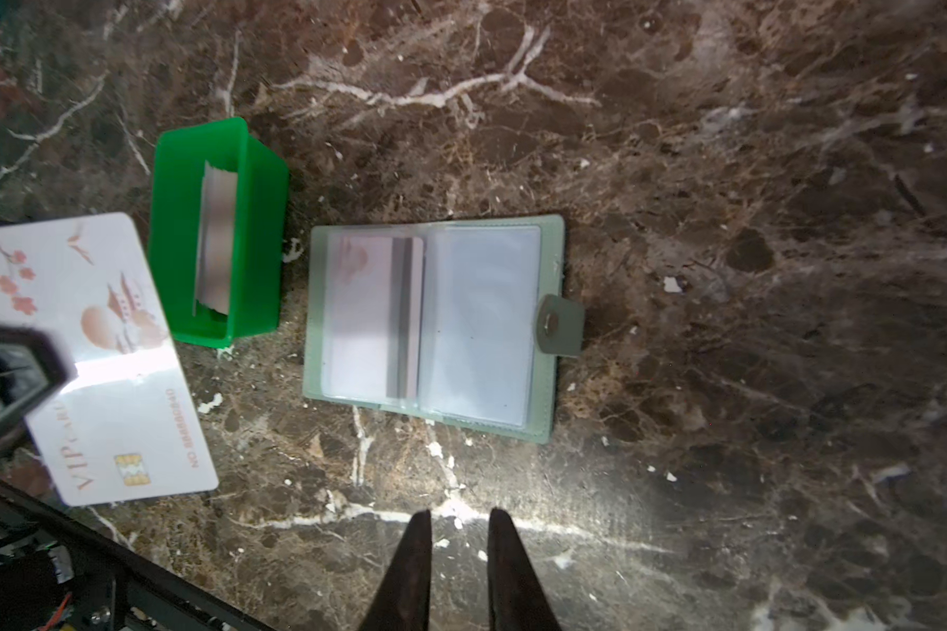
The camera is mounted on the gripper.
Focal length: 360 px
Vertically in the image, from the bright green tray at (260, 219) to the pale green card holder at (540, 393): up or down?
Down.
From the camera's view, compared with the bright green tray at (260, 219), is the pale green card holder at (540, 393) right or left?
Right.
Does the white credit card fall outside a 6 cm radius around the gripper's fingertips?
Yes.
